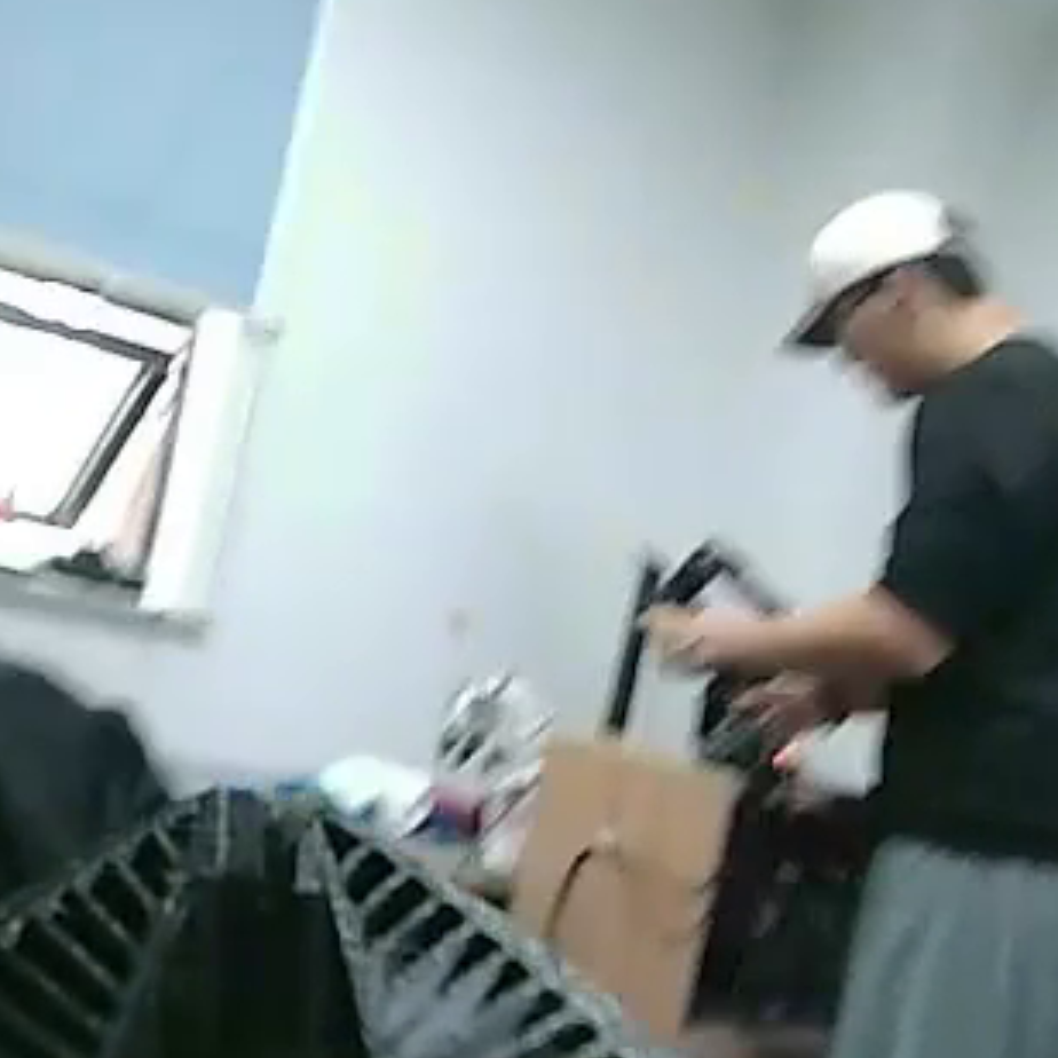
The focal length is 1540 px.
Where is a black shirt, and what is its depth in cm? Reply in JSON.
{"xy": [1025, 753], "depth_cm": 188.3}
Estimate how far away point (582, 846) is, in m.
2.114
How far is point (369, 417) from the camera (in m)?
2.964
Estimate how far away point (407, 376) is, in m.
2.997
